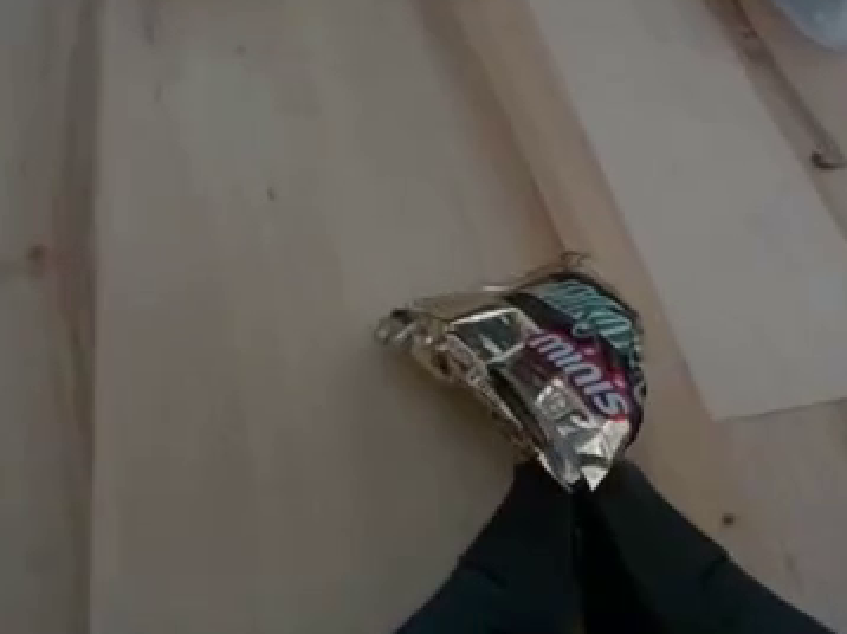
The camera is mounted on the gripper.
Q1. Distance of the mini bar at (531,358) from the lens? Give it in cm. Tell me briefly.
A1. 10.8 cm, roughly.

Q2. Looking at the picture, what's the actual width of the mini bar at (531,358)? Give it in cm. Tell me briefly.
A2. I'd estimate 3.3 cm.

